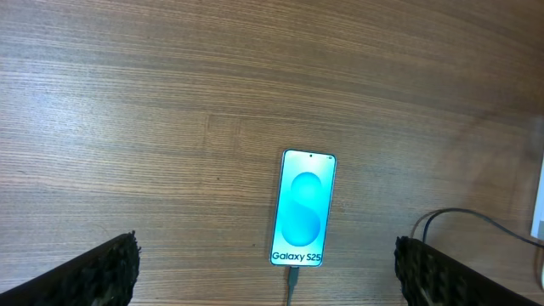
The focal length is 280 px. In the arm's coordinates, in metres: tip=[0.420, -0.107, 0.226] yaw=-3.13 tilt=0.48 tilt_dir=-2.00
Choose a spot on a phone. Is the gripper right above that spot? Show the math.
Phone: pixel (308, 167)
Spot straight below the gripper: (226, 177)
Error right in the image ~ 0.101 m
Error up in the image ~ 0.013 m
Image right, in the arm's axes = (cos(yaw), sin(yaw)) = (cos(-3.13), sin(-3.13)) = (-1.000, -0.012)
Image up, in the arm's axes = (-sin(yaw), cos(yaw)) = (0.012, -1.000)
Move = error right * image right + error up * image up = 0.101 * (-1.000, -0.012) + 0.013 * (0.012, -1.000) = (-0.101, -0.014) m
New position = tip + move = (0.420, -0.107) + (-0.101, -0.014) = (0.319, -0.121) m
Distance to move = sqrt((-0.101)**2 + (-0.014)**2) = 0.102 m
Lined up (within 0.02 m)? 0.102 >= 0.02, so no
